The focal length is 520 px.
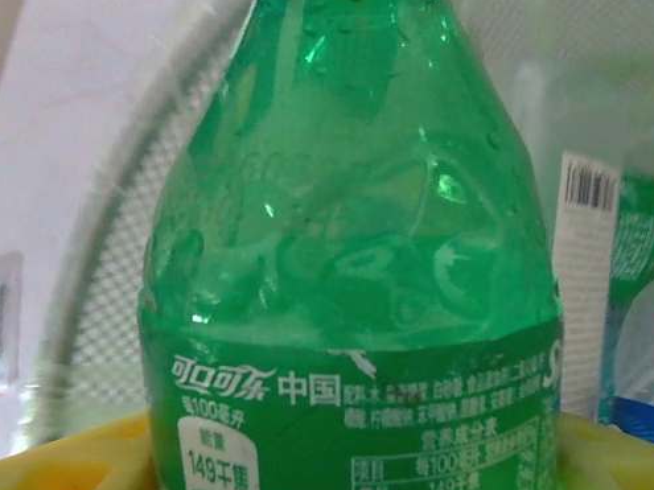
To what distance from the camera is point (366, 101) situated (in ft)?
0.20

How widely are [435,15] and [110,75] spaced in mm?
566

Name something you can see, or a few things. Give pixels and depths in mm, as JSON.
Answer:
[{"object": "green bottle", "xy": [356, 330], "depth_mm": 54}]

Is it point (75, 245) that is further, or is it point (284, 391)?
point (75, 245)

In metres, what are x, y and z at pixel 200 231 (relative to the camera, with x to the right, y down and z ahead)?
(-0.016, -0.002, 0.065)

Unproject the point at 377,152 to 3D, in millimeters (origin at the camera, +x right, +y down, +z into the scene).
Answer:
(6, -11, 59)

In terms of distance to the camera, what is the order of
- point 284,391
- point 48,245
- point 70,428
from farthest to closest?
point 48,245
point 70,428
point 284,391

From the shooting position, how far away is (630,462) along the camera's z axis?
69mm

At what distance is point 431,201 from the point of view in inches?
2.27

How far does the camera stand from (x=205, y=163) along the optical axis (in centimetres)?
7.0

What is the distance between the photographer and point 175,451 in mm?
61

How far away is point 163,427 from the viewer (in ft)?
0.21

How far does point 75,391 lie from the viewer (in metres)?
0.13

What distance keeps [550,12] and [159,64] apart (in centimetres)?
10.7

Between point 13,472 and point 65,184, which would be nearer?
point 13,472

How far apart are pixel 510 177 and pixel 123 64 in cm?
57.2

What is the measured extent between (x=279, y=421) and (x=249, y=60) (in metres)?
0.05

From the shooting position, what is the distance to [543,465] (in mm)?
63
